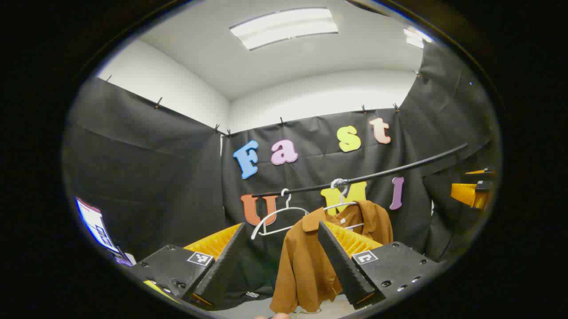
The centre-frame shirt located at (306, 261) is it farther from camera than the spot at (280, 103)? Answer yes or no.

No.

